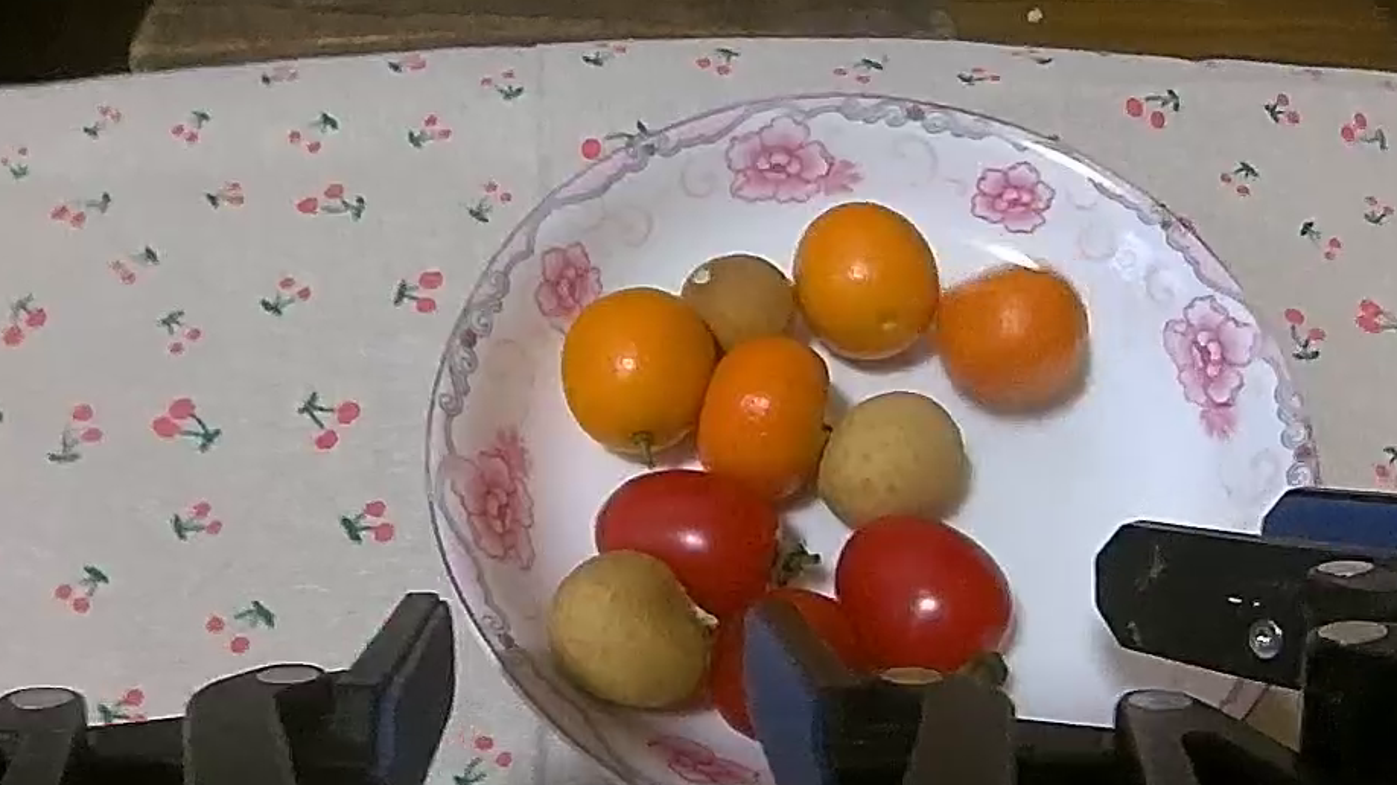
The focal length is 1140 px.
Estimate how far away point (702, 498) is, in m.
0.213
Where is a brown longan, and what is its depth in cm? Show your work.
Position in the image: (629, 629)
Edge pixels: (546, 616), (713, 644)
Apparent size = sqrt((713 - 546)^2 + (644 - 616)^2) = 169 px
Actual size: about 2.9 cm
Depth = focal length * actual size / apparent size = 1140 * 2.9 / 169 = 19.6 cm
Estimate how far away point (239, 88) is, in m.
0.336
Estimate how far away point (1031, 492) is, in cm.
23.8
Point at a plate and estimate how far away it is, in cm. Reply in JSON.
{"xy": [1230, 314], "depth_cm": 23.3}
